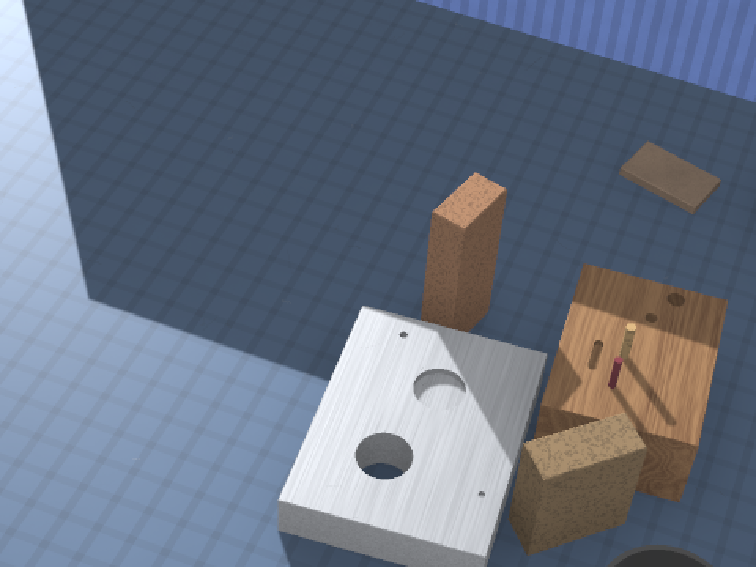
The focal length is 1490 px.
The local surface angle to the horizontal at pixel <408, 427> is 0 deg.
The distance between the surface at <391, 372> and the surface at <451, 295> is 0.06 meters.
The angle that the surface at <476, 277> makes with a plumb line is 0 deg.
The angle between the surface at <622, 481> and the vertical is 0 deg.
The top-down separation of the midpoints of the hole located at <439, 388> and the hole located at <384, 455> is 0.06 meters.
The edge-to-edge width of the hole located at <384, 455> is 0.03 meters.
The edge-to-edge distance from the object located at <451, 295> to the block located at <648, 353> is 0.06 meters.
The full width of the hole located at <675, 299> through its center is 0.01 meters.
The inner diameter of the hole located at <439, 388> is 0.03 meters.
